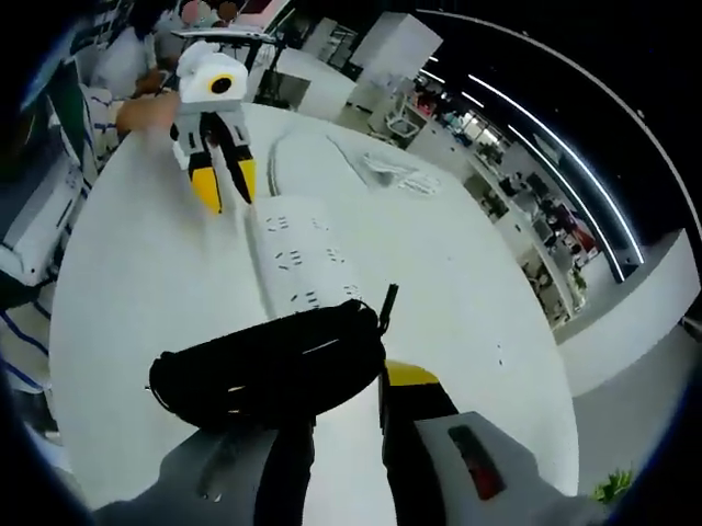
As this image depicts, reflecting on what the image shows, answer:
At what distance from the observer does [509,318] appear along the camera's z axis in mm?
440

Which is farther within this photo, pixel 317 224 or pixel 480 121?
pixel 480 121

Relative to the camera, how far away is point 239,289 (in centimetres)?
20.4

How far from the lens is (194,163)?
0.17 metres

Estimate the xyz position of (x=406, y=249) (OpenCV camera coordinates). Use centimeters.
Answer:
(9.4, -2.2, 37.1)

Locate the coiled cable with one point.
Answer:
[270, 366]

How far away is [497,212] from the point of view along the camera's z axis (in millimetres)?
2588

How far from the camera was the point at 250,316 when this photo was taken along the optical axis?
19.5 centimetres

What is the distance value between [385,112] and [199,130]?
11.494 ft

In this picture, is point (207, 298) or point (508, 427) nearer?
point (207, 298)

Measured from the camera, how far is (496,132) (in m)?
3.69

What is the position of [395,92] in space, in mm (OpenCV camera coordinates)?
(719, -2642, 2841)

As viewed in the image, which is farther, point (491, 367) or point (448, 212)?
point (448, 212)

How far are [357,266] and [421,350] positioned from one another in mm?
133

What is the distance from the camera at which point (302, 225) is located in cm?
28.8

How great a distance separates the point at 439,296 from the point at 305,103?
6.539ft

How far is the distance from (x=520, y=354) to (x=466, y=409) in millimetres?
266

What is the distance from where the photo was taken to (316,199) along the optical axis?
33.2 cm
